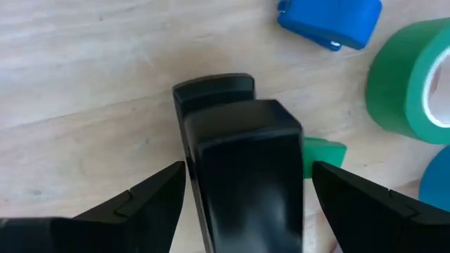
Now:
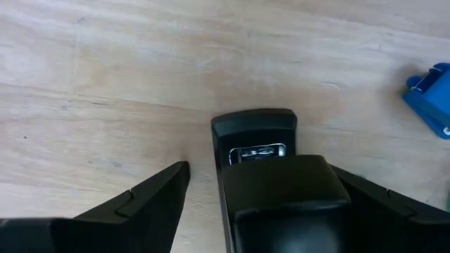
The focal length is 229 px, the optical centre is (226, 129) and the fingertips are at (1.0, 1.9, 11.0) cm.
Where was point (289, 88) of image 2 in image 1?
[166, 54]
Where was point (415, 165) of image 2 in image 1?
[324, 85]
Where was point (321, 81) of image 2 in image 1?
[196, 37]
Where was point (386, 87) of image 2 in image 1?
[263, 20]
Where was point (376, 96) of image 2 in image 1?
[258, 32]
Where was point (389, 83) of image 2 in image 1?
[263, 15]
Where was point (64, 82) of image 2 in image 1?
out of view
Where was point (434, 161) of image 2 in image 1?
[337, 74]
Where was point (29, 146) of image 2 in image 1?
out of view
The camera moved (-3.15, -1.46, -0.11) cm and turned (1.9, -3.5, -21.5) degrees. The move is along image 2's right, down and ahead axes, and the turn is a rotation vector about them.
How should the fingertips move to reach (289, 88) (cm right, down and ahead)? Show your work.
In image 1: (166, 54)
Lens distortion: small
With the camera's turn undone = (166, 54) rotated by (-1.9, 3.5, 21.5) degrees = (210, 49)
Parallax in x = 210 - 289 = -79 px
Pixels from centre = 210 - 226 = -16 px
Depth = (focal length * move right - pixels from centre * move ahead) / parallax = (229 * (-3.15) - (-16) * (-0.11)) / (-79) = (-721.35 - 1.76) / (-79) = -723.11 / (-79) = 9.2 cm
Right of the camera = (x - centre x) * depth / focal length = (289 - 226) * 9.2 / 229 = 2.5 cm
Down from the camera = (y - centre y) * depth / focal length = (88 - 129) * 9.2 / 229 = -1.6 cm
From the fingertips = (right, down, depth) - fingertips = (2.5, -1.6, 9.2) - (1.0, 1.9, 11.0) = (1.5, -3.5, -1.8) cm
Between the fingers? no
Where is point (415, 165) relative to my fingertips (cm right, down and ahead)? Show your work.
In image 1: (324, 85)
Lens distortion: small
With the camera's turn undone = (324, 85) rotated by (-1.9, 3.5, 21.5) degrees = (349, 134)
Parallax in x = 349 - 415 = -66 px
Pixels from centre = 349 - 226 = 123 px
Depth = (focal length * move right - pixels from centre * move ahead) / parallax = (229 * (-3.15) - 123 * (-0.11)) / (-66) = (-721.35 - (-13.53)) / (-66) = -707.82 / (-66) = 10.7 cm
Right of the camera ~ 9.0 cm
Down from the camera ~ 1.7 cm
From the fingertips = (right, down, depth) - fingertips = (9.0, 1.7, 10.7) - (1.0, 1.9, 11.0) = (8.0, -0.2, -0.3) cm
Between the fingers? no
